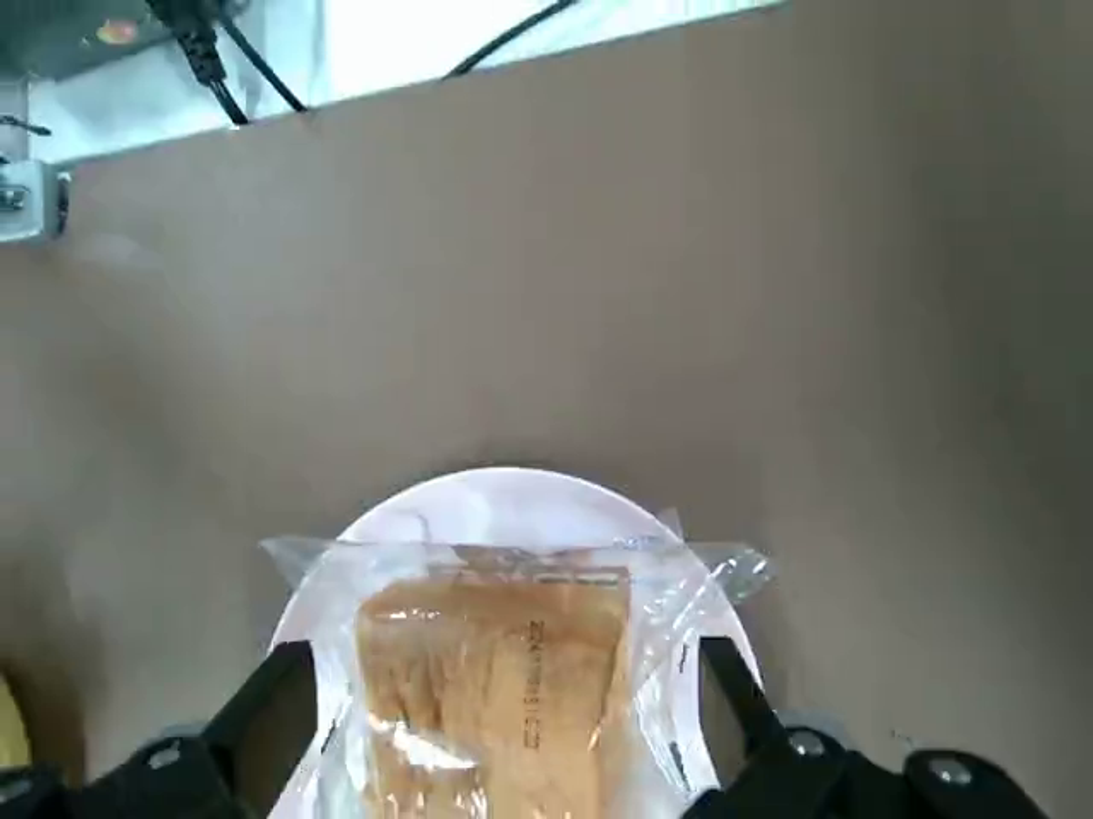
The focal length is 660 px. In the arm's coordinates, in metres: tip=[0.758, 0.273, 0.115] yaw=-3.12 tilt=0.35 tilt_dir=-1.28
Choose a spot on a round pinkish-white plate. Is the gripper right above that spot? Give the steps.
Round pinkish-white plate: pixel (521, 507)
Where the gripper would land: (530, 629)
Error right in the picture ≈ -0.012 m
Error up in the picture ≈ 0.039 m
Picture right, in the arm's axes = (cos(yaw), sin(yaw)) = (cos(-3.12), sin(-3.12)) = (-1.000, -0.022)
Picture up, in the arm's axes = (-sin(yaw), cos(yaw)) = (0.022, -1.000)
Move = error right × picture right + error up × picture up = -0.012 × (-1.000, -0.022) + 0.039 × (0.022, -1.000) = (0.013, -0.039) m
New position = tip + move = (0.758, 0.273) + (0.013, -0.039) = (0.771, 0.234) m
Distance to move = √(0.013² + (-0.039)²) = 0.041 m
Lined up (within 0.02 m)? 0.041 ≥ 0.02, so no
